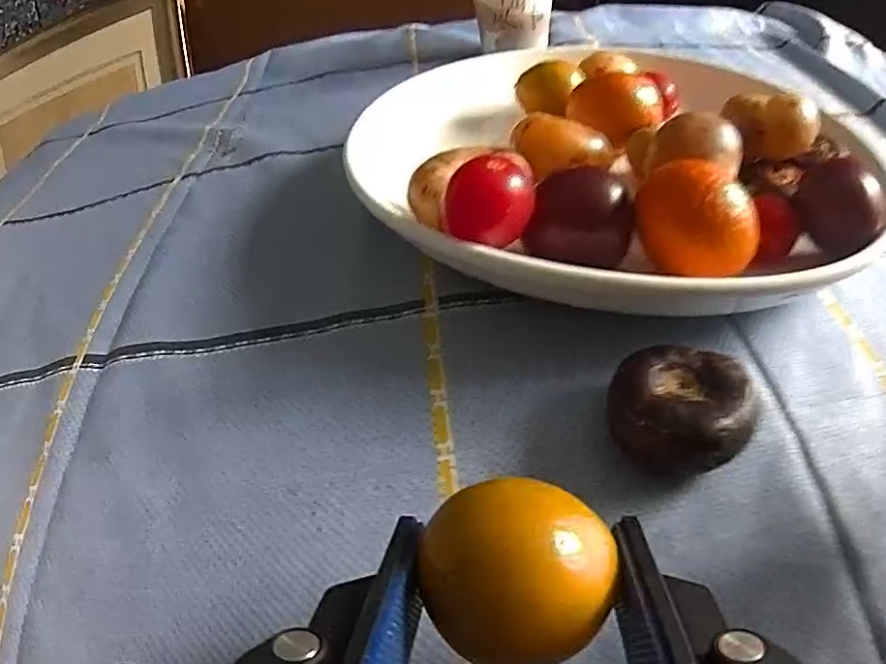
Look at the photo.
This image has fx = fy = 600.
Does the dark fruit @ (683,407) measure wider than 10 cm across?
No.
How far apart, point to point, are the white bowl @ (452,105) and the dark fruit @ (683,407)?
22.9 cm.
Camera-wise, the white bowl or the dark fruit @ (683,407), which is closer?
The dark fruit.
